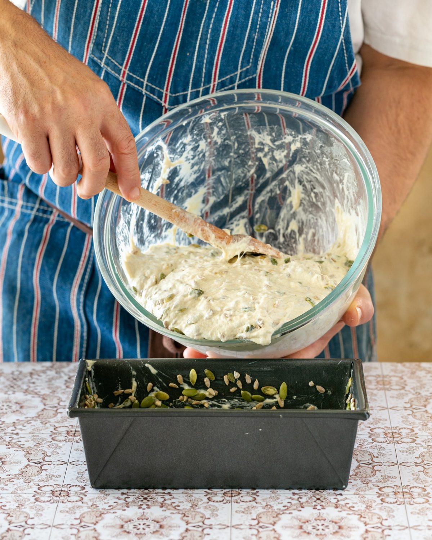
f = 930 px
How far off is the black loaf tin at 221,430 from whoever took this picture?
Somewhere near 69.6 centimetres.

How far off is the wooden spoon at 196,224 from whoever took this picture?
Somewhere near 81.7 centimetres.

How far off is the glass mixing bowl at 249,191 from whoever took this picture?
Somewhere near 90.7 centimetres.

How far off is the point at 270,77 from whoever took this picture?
Somewhere near 91.6 centimetres.

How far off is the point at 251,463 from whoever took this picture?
Somewhere near 70.9 centimetres.

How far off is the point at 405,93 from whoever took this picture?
Somewhere near 96.6 centimetres.

